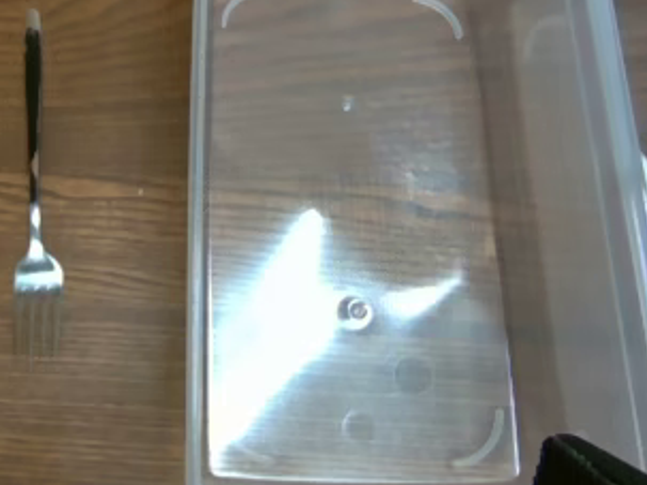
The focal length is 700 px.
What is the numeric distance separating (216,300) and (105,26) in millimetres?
174

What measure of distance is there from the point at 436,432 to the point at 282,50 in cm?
22.7

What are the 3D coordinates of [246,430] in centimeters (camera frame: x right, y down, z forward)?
(-3.9, 9.3, 34.6)

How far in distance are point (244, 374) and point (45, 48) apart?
215 millimetres

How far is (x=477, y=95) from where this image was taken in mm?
428

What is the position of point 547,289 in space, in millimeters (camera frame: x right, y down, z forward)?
(116, 24, 397)

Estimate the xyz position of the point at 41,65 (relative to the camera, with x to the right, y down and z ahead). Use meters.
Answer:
(-0.160, -0.101, 0.371)

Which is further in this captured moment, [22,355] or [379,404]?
[379,404]

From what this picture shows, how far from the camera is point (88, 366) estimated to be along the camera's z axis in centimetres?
33.5

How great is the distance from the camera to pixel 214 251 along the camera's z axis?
36.6 centimetres

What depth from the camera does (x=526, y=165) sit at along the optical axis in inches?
16.38

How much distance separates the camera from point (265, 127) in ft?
1.286

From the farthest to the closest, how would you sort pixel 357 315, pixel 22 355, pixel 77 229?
1. pixel 357 315
2. pixel 77 229
3. pixel 22 355

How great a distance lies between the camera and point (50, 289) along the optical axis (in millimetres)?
340

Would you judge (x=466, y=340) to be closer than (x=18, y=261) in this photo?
No

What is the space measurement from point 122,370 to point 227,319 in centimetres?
5.9

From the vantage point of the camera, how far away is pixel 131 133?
1.222 feet

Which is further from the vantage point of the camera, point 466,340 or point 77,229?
point 466,340

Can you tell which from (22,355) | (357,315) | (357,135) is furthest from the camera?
(357,135)

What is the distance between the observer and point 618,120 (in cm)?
32.3

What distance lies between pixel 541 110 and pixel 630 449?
176 millimetres

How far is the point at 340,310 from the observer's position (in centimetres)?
37.4

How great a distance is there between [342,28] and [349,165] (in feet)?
0.289
